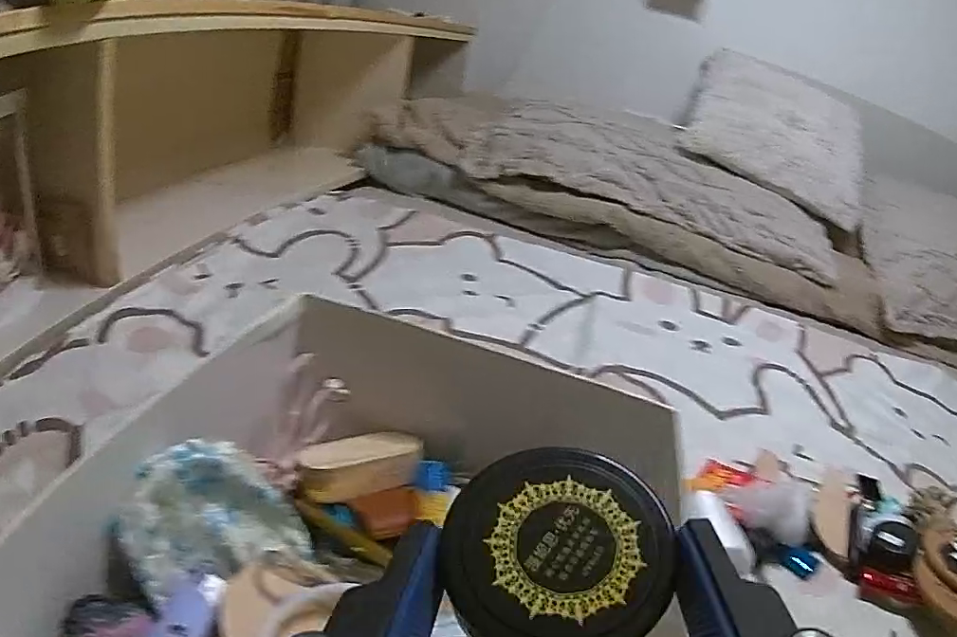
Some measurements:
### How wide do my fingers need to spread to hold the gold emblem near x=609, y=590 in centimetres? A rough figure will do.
Best guess: 3 cm.

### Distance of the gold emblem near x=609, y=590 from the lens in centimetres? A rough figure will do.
Around 11 cm.

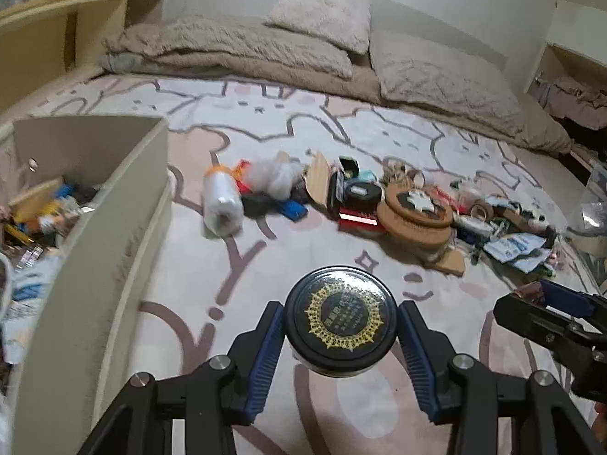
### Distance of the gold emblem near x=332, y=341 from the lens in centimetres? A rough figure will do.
Around 10 cm.

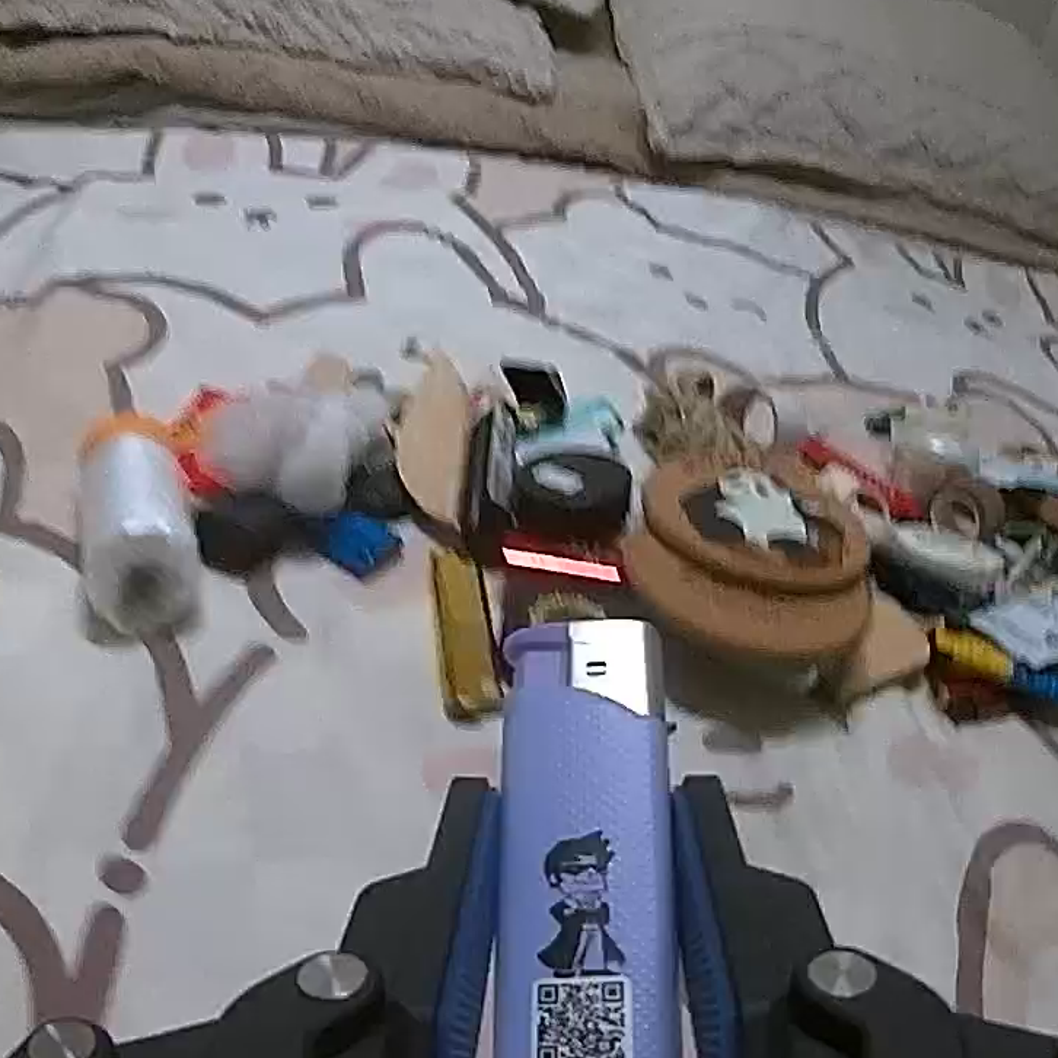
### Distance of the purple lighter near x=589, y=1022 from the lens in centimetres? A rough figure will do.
Around 9 cm.

